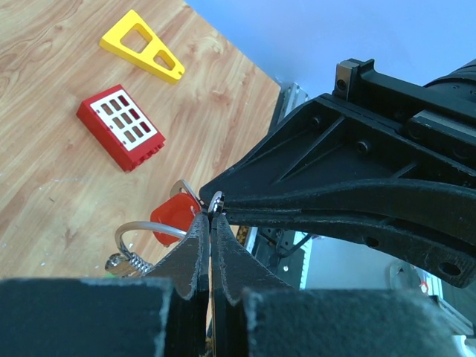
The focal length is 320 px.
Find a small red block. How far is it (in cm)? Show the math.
Pixel: (110, 114)
Endpoints: (95, 96), (147, 158)
Size in the image = sqrt((147 - 95)^2 + (158 - 96)^2) = 81 px
True size: about 10.0 cm
Distance = focal length * true size / size in the image = 320 * 10.0 / 81 = 39.5 cm
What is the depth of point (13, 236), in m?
0.322
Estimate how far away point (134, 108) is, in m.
0.424
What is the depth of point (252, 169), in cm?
16.1
